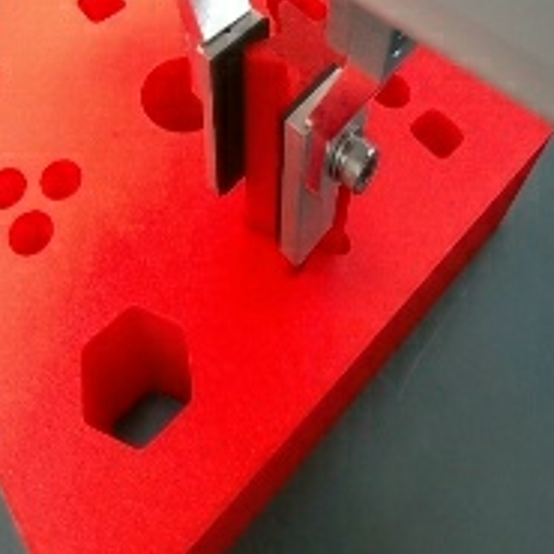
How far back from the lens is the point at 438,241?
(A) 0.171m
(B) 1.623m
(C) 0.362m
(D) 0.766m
A
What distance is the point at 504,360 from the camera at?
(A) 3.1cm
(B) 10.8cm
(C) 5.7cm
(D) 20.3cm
D
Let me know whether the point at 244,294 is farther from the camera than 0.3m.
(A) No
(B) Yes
A
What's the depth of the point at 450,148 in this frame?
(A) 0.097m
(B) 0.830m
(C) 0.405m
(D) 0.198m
D
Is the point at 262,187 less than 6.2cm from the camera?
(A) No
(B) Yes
A
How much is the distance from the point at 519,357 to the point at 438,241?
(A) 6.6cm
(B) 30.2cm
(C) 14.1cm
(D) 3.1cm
A
